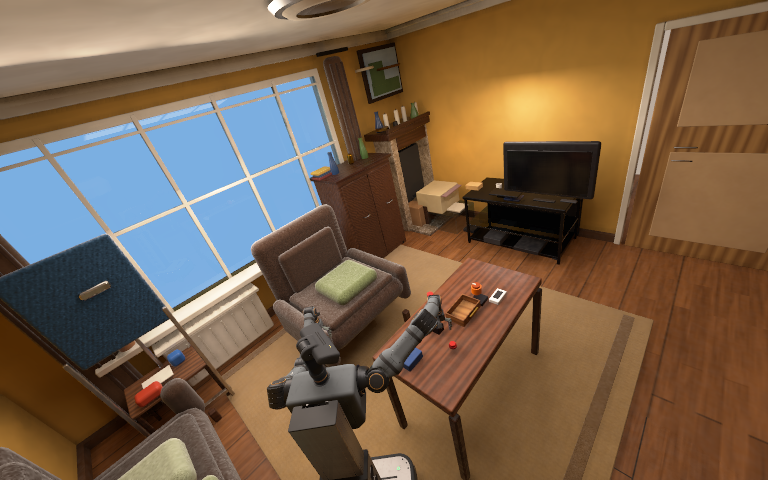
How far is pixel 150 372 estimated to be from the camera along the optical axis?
105.67 inches

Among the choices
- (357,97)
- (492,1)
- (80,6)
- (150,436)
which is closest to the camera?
(80,6)

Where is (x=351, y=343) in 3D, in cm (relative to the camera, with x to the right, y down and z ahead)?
(-32.9, 104.9, 305.7)

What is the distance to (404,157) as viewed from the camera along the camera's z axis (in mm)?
4471

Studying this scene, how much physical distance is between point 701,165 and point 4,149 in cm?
537.7

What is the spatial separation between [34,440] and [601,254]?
535.3cm

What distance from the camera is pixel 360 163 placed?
3.777 m

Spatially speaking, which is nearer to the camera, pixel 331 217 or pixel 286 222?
pixel 331 217

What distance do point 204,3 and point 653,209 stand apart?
3967mm

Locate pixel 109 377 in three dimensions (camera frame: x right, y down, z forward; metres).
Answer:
(-2.318, 1.161, 2.547)

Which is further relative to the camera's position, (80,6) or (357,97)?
(357,97)

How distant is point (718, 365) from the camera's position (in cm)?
215.7

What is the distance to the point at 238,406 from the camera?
272.5cm

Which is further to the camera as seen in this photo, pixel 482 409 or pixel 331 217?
pixel 331 217

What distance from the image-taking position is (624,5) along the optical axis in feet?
8.317

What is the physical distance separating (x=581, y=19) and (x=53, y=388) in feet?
18.292

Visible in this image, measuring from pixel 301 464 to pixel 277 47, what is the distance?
3.726 m

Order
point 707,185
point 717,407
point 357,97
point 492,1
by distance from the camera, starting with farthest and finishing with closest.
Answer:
point 357,97
point 492,1
point 707,185
point 717,407

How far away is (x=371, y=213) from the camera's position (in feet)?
12.658

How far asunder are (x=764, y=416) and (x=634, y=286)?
4.026ft

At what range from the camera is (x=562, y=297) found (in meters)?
2.958

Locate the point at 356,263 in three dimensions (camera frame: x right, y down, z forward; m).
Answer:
(-0.269, 0.230, 2.953)

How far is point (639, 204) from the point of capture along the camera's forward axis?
3118mm
